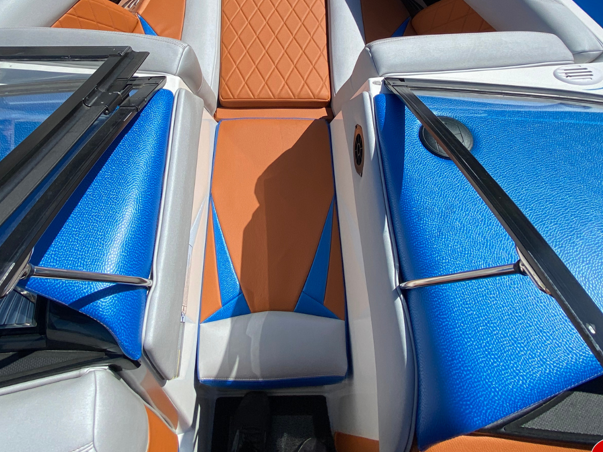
<question>I need the length of the white seat cushion at column 272, row 350.
[1] 0.95 m
[2] 0.45 m</question>
<answer>[2] 0.45 m</answer>
<question>Tell me the distance between the camera and the white seat cushion at column 272, row 350.
[1] 1.62 m
[2] 3.28 m</question>
<answer>[1] 1.62 m</answer>
